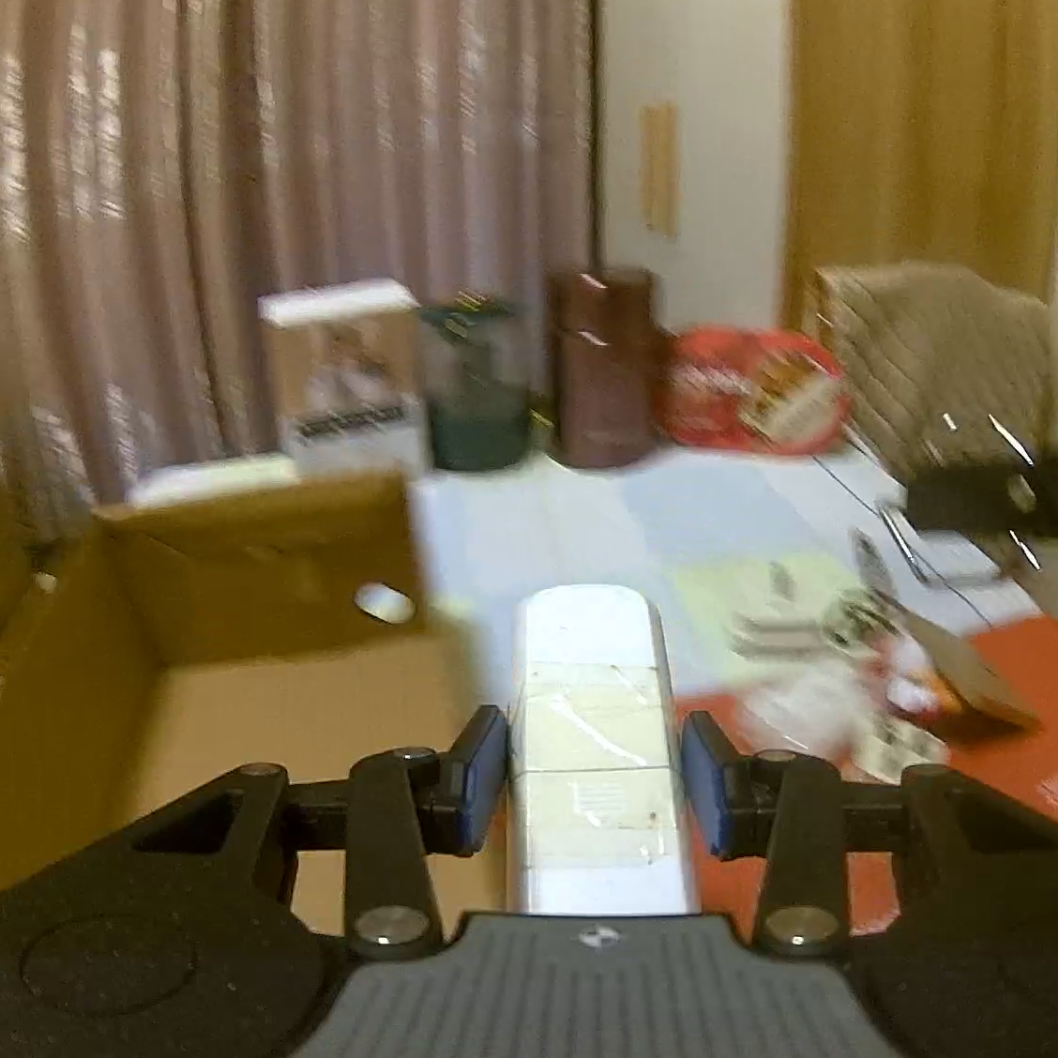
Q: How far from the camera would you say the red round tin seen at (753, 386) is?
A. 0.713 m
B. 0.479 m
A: A. 0.713 m
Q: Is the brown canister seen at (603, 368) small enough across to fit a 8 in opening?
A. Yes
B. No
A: A. Yes
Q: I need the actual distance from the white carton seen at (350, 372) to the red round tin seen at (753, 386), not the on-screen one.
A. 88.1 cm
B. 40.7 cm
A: B. 40.7 cm
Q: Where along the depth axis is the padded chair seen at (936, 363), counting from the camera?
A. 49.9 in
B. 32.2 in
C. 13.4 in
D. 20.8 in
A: B. 32.2 in
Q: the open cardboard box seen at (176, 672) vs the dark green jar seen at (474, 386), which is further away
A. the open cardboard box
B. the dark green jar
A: B. the dark green jar
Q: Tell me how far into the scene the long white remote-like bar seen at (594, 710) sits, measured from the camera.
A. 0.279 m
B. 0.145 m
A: B. 0.145 m
